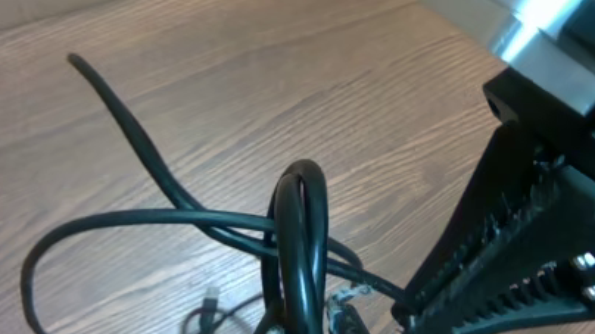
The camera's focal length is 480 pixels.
How far off is point (106, 144) from whoever took this picture? Give it in mm.
about 569 millimeters
Determine the additional camera distance of point (435, 19) over point (27, 162). Give it in mm.
about 220 millimeters
I want to know how far point (522, 247) is from the camera. Give it in mm.
about 135 millimeters
Verify: point (81, 317) has smaller depth from the camera than point (438, 153).
yes
Along the viewing direction, how far away is point (167, 134)? Give it in mm.
about 588 millimeters
